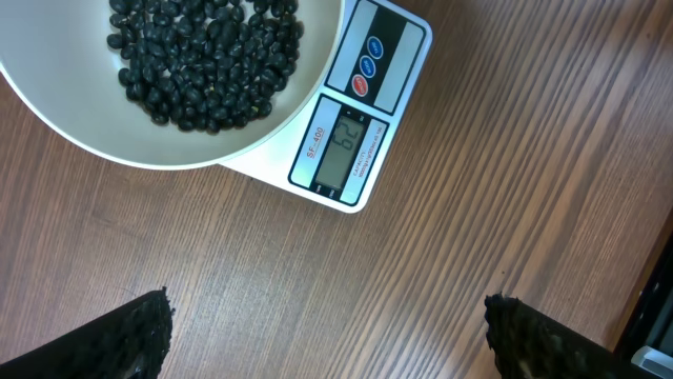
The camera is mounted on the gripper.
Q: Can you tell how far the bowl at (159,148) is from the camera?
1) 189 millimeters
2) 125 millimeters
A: 1)
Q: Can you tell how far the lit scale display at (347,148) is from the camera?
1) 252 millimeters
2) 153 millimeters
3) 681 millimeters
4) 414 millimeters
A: 1)
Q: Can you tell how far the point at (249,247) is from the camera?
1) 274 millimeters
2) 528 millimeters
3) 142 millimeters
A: 1)
